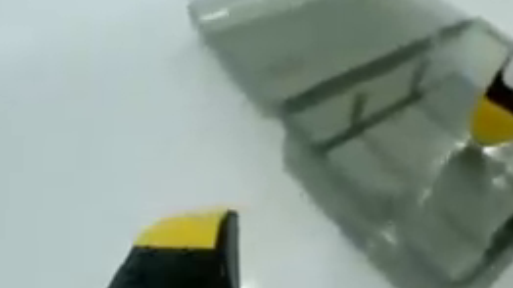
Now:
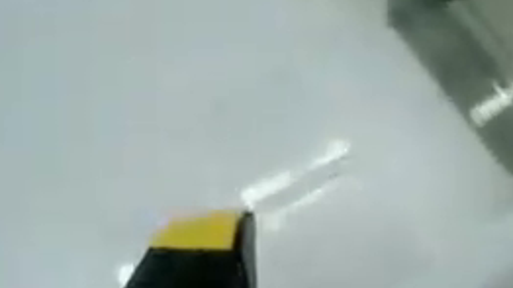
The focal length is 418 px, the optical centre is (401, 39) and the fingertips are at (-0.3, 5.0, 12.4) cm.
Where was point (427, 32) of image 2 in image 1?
[327, 177]
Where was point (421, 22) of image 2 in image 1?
[320, 167]
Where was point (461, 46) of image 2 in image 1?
[362, 186]
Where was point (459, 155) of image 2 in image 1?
out of view
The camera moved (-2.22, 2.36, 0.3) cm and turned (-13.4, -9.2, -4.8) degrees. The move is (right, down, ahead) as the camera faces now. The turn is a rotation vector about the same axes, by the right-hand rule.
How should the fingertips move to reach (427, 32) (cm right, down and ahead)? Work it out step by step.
In image 1: (327, 177)
Lens distortion: too large to triangulate
Estimated depth: about 20.1 cm
Right of the camera = (x - centre x) * depth / focal length = (427 - 401) * 20.1 / 418 = 1.3 cm
Down from the camera = (y - centre y) * depth / focal length = (32 - 39) * 20.1 / 418 = -0.3 cm
Offset = (right, down, depth) - fingertips = (1.3, -0.3, 20.1) - (-0.3, 5.0, 12.4) = (1.6, -5.3, 7.7) cm
Between the fingers? no
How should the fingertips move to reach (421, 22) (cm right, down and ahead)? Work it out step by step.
In image 1: (320, 167)
Lens distortion: too large to triangulate
Estimated depth: about 20.0 cm
Right of the camera = (x - centre x) * depth / focal length = (421 - 401) * 20.0 / 418 = 1.0 cm
Down from the camera = (y - centre y) * depth / focal length = (22 - 39) * 20.0 / 418 = -0.8 cm
Offset = (right, down, depth) - fingertips = (1.0, -0.8, 20.0) - (-0.3, 5.0, 12.4) = (1.3, -5.8, 7.6) cm
Between the fingers? no
